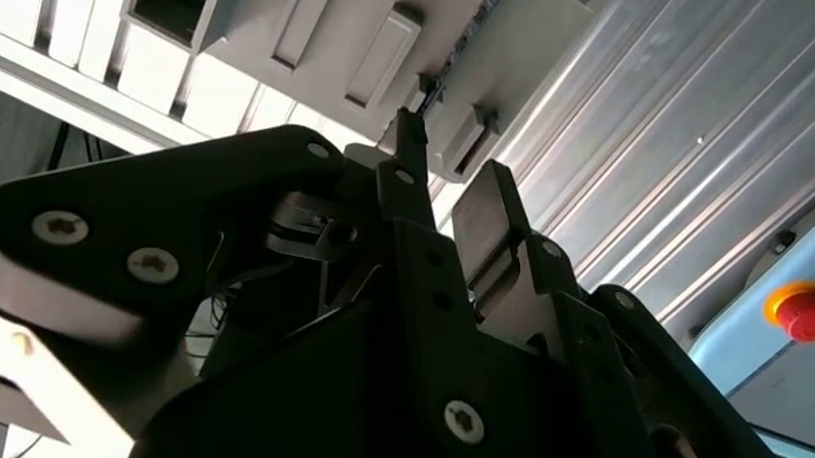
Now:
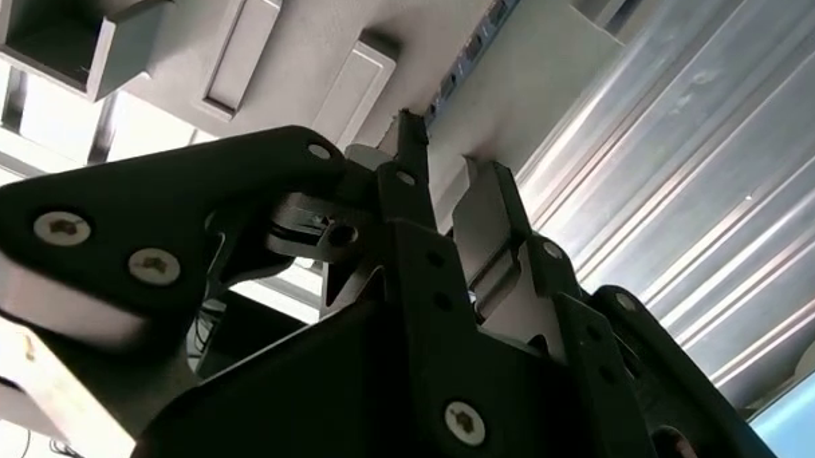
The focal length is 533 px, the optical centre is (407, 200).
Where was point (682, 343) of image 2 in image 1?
[653, 267]
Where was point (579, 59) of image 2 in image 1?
[562, 25]
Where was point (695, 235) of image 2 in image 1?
[659, 171]
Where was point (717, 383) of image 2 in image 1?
[684, 304]
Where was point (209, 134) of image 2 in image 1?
[269, 87]
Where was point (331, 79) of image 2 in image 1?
[370, 42]
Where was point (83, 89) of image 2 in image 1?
[189, 45]
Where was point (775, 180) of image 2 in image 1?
[721, 124]
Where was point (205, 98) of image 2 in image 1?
[273, 56]
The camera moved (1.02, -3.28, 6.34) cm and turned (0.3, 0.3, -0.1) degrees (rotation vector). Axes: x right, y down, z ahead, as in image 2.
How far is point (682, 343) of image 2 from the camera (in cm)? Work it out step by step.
Same point in image 1: (653, 267)
Lens distortion: small
Without the rotation = (653, 267) rotated by (-0.3, -0.3, 0.1) degrees = (650, 270)
Parallax in y = 270 - 343 = -73 px
Pixels from centre = 270 - 200 = 70 px
Depth = (focal length × move down - pixels from centre × move ahead) / parallax = (533 × (-3.28) - 70 × 6.34) / (-73) = (-1748.24 - 443.8) / (-73) = -2192.04 / (-73) = 30.0 cm
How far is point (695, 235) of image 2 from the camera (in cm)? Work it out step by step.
Same point in image 1: (659, 171)
Lens distortion: small
Without the rotation = (659, 171) rotated by (-0.3, -0.3, 0.1) degrees = (656, 174)
Parallax in y = 174 - 235 = -61 px
Pixels from centre = 174 - 200 = -26 px
Depth = (focal length × move down - pixels from centre × move ahead) / parallax = (533 × (-3.28) - (-26) × 6.34) / (-61) = (-1748.24 - (-164.84)) / (-61) = -1583.4 / (-61) = 26.0 cm
